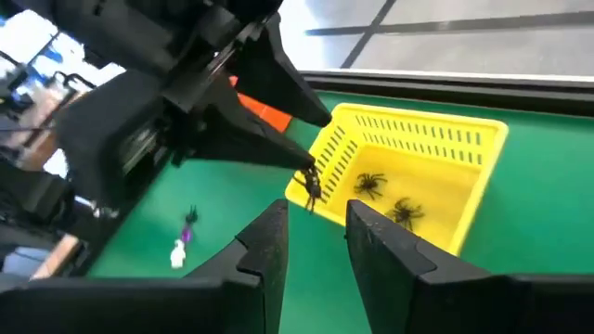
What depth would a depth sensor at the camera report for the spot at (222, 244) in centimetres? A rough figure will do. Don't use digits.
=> Thirty-eight centimetres.
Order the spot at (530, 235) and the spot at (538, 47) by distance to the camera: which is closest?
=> The spot at (530, 235).
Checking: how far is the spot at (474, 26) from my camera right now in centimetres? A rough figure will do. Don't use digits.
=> One hundred forty-five centimetres.
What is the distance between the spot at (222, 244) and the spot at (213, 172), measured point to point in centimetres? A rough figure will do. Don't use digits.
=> Thirteen centimetres.
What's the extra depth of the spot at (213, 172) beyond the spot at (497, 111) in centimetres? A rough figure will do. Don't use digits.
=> Nineteen centimetres.
